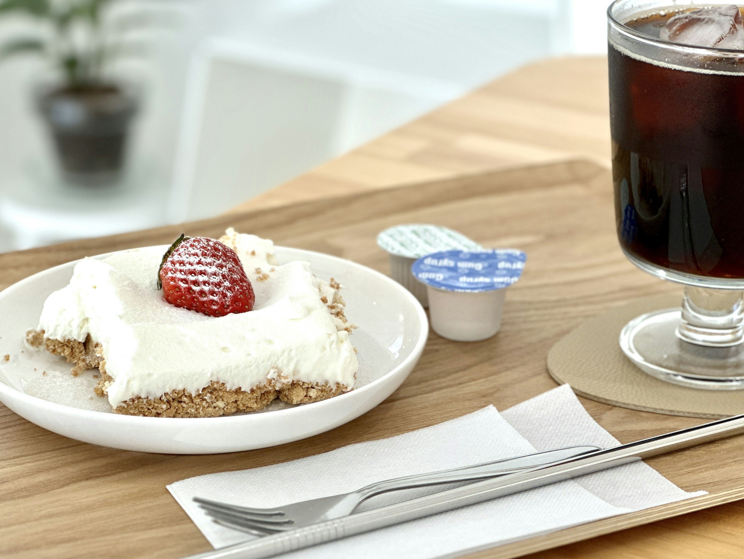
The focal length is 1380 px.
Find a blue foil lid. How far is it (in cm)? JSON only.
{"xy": [470, 269], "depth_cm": 51.4}
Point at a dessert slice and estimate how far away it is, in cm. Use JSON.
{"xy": [200, 343], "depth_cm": 43.1}
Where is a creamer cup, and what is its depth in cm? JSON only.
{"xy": [467, 290], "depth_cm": 49.9}
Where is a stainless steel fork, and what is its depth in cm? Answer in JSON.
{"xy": [354, 498], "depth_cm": 40.7}
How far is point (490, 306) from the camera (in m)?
0.505
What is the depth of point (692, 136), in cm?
44.7
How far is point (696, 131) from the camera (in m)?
0.446
